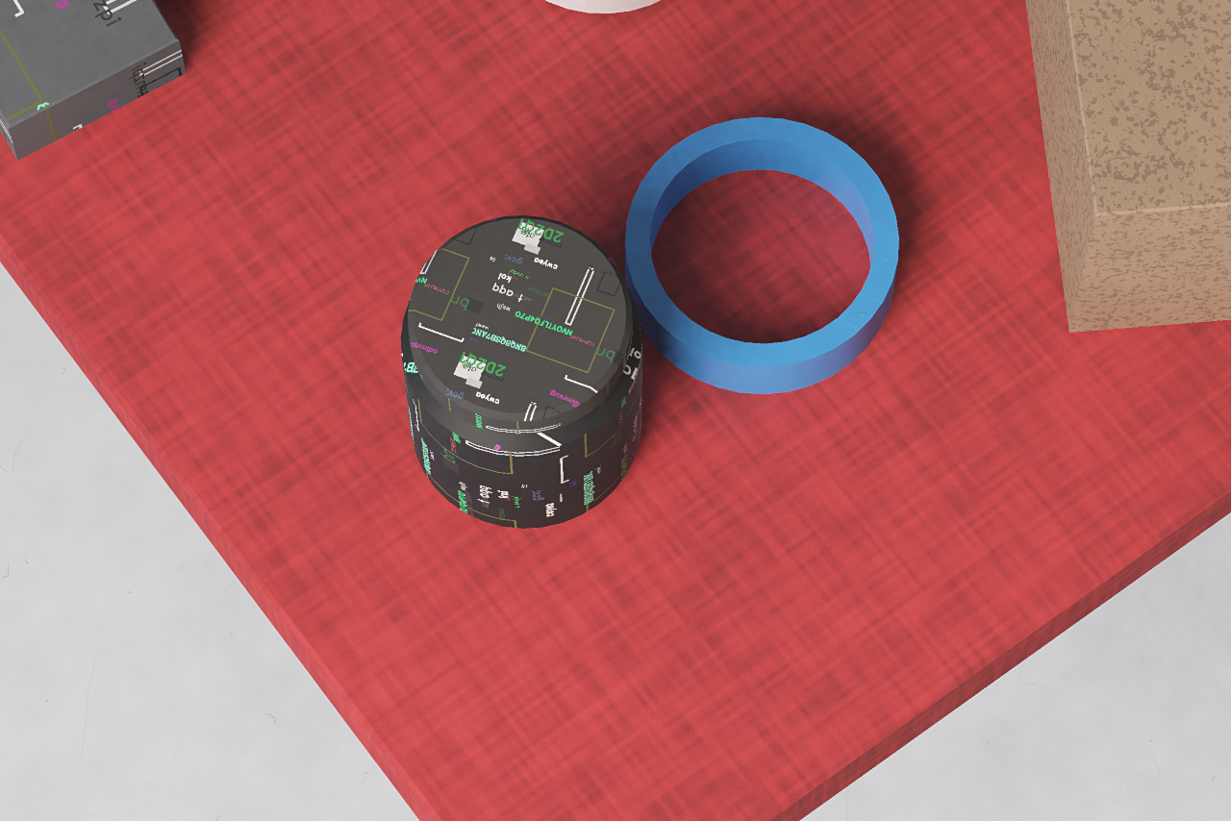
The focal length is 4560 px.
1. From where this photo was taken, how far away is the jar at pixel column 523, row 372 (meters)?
Approximately 1.45 metres.
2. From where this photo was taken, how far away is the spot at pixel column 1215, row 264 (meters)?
Approximately 1.51 metres.
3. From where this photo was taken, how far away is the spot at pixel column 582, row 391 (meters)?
Approximately 1.45 metres.
